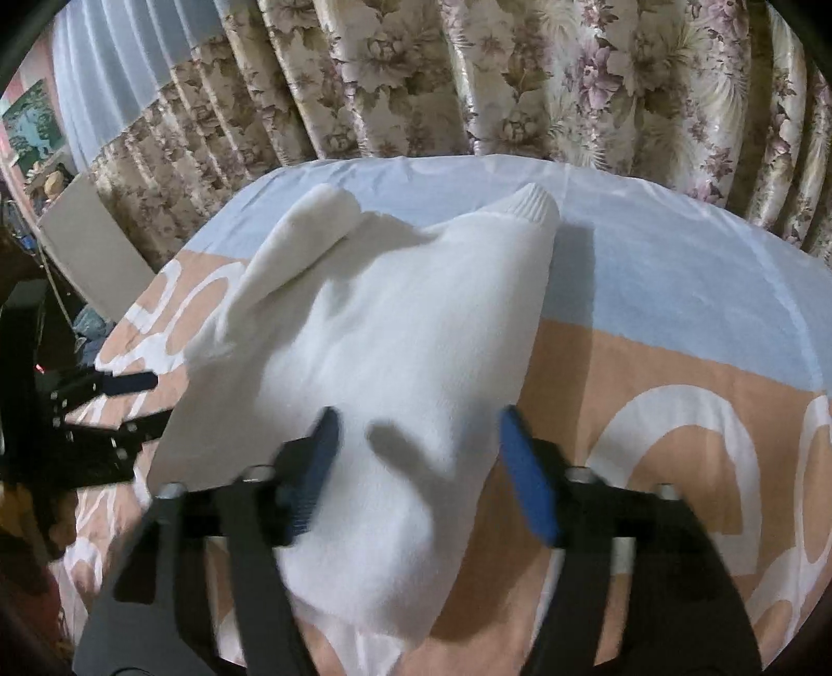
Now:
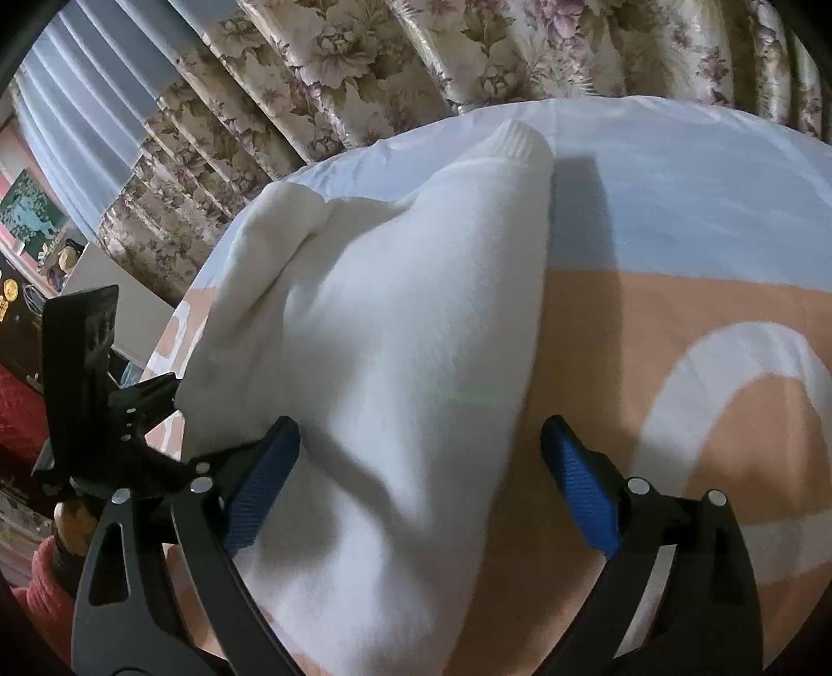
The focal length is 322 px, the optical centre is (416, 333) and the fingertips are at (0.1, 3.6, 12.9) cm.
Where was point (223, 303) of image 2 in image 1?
[257, 280]
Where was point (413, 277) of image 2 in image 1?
[437, 304]
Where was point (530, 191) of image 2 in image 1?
[540, 252]
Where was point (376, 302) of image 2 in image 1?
[404, 318]
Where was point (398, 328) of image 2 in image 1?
[423, 346]
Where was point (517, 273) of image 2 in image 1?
[523, 316]
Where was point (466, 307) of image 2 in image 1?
[479, 342]
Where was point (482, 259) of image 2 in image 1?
[497, 303]
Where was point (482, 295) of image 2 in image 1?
[493, 334]
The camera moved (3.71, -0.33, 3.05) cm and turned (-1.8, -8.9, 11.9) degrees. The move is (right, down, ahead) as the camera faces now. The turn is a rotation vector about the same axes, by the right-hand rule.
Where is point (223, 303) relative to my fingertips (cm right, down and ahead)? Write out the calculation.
In image 1: (257, 280)
Lens distortion: too large to triangulate
Depth ~ 15.5 cm
Right of the camera ~ -10.7 cm
Down from the camera ~ -1.7 cm
From the fingertips = (right, down, depth) - fingertips = (-10.7, -1.7, 15.5) - (0.1, 3.6, 12.9) = (-10.8, -5.3, 2.6) cm
If I closed now, would that point be between the fingertips? no
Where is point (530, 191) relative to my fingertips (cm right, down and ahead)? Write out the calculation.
In image 1: (540, 252)
Lens distortion: large, but it mostly cancels out here
With the camera's turn undone = (540, 252) rotated by (1.8, 8.9, -11.9) degrees = (580, 204)
Parallax in x = 580 - 530 = 50 px
Pixels from centre = 580 - 416 = 164 px
Depth = (focal length * move right - pixels from centre * move ahead) / parallax = (322 * 3.71 - 164 * 3.05) / 50 = (1194.62 - 500.2) / 50 = 694.42 / 50 = 13.9 cm
Right of the camera ~ 5.5 cm
Down from the camera ~ -7.0 cm
From the fingertips = (right, down, depth) - fingertips = (5.5, -7.0, 13.9) - (0.1, 3.6, 12.9) = (5.4, -10.6, 1.0) cm
If I closed now, would that point be between the fingertips? no
